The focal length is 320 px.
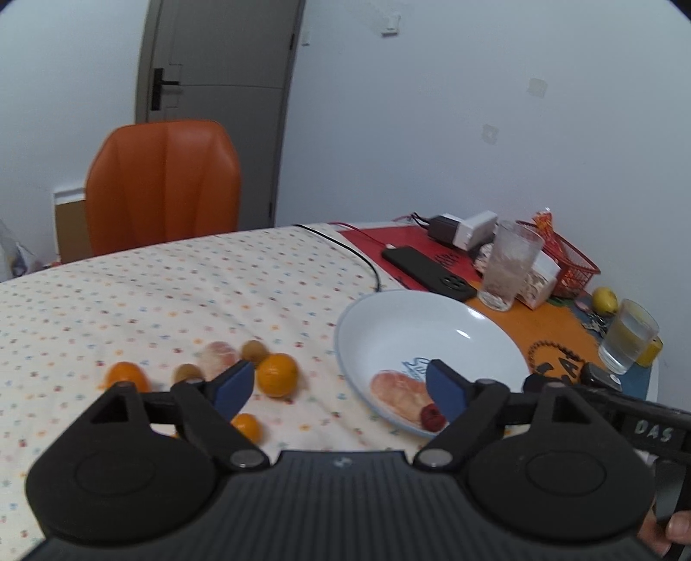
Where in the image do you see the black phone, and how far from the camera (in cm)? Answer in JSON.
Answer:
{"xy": [426, 267], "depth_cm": 51.9}

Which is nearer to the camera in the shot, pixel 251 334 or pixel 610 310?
pixel 251 334

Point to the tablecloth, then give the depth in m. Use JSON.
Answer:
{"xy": [173, 293], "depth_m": 0.358}

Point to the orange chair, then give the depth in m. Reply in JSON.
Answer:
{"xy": [162, 181], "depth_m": 0.818}

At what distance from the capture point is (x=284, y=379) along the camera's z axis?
256 millimetres

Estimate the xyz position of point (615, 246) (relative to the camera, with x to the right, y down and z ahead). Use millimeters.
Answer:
(632, -97, 536)

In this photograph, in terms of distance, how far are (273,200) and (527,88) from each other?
1680mm

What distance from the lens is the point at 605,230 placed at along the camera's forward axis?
0.552 m

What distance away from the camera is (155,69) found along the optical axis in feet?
3.779

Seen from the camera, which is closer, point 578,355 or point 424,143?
point 578,355

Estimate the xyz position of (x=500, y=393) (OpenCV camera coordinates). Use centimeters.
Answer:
(5.0, 3.3, 8.8)

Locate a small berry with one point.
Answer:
(432, 417)

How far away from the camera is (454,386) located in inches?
4.54

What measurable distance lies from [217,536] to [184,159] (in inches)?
38.88

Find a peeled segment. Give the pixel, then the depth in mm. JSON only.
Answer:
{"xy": [399, 395], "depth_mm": 267}

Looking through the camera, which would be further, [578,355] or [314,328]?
[578,355]

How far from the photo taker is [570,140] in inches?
22.33

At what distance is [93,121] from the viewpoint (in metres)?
1.113

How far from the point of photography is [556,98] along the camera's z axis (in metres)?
0.559

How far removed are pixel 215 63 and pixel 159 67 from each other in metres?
0.311

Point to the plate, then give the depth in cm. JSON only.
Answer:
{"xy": [483, 321], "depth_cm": 35.8}

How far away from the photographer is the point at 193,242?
485 mm

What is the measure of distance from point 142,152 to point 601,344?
118.5cm
